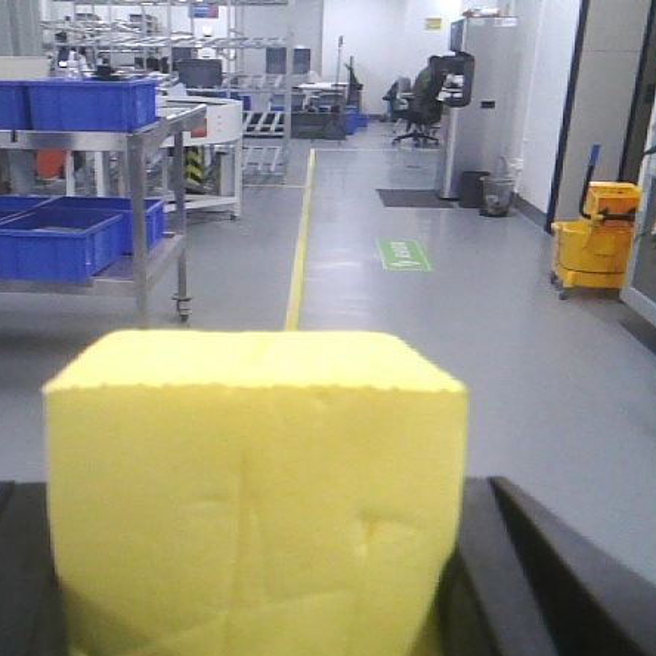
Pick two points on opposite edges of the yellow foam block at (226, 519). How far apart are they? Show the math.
Physical size ≈ 5.0 cm
Endpoints: (49, 519), (458, 519)
Size in pixels = 458 - 49 = 409 px
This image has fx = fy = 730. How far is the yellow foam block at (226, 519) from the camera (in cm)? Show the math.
Distance = focal length * physical size / size in pixels = 730 * 5.0 / 409 = 8.9 cm
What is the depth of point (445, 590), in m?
0.091
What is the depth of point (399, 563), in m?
0.088
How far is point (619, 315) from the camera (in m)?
3.235
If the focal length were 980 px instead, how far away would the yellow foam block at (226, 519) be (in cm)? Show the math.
Distance = focal length * physical size / size in pixels = 980 * 5.0 / 409 = 12.0 cm
